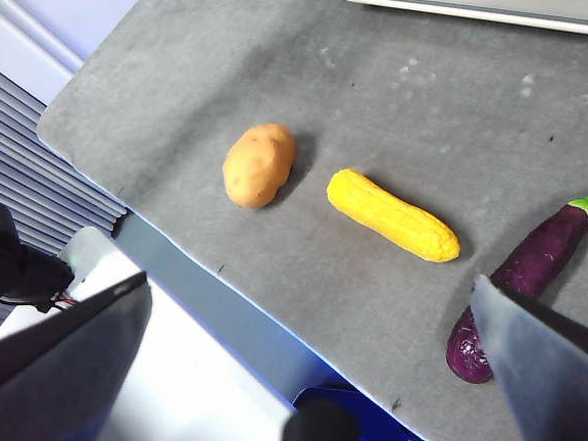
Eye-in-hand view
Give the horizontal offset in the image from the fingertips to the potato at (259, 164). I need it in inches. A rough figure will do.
The lateral move that lines the hand up with the potato at (259, 164) is 2 inches to the left.
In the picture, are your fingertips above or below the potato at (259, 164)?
In the picture, the fingertips are below the potato at (259, 164).
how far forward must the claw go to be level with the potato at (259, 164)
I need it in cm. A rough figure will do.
Projected onto the approach axis, the distance from the fingertips to the potato at (259, 164) comes to 31 centimeters.
